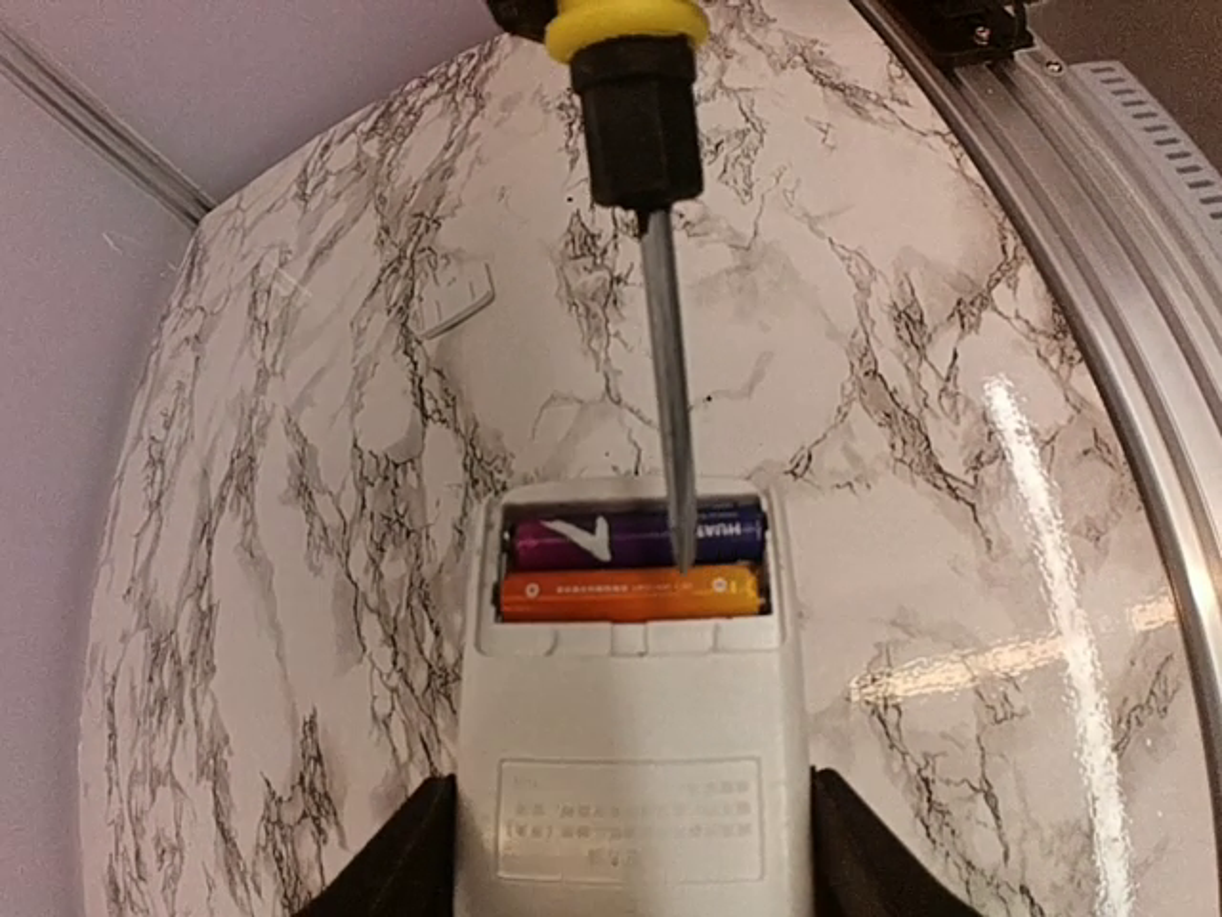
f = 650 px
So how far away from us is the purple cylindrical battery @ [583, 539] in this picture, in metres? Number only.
0.109
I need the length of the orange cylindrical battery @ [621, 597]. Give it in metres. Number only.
0.042
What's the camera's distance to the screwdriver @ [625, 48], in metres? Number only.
0.058
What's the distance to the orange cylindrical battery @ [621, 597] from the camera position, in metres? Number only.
0.102
